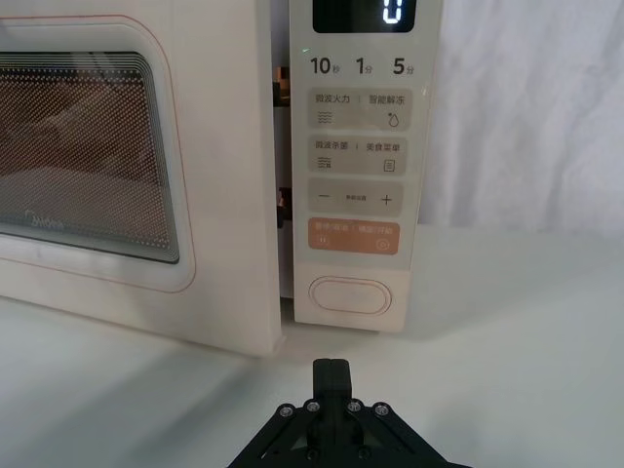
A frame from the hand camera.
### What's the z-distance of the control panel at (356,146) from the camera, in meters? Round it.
~0.22m

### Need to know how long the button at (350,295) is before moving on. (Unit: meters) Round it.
~0.06m

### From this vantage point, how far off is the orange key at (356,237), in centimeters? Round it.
~25cm

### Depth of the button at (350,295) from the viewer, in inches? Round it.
~11in

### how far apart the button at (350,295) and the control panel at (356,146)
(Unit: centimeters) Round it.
~10cm

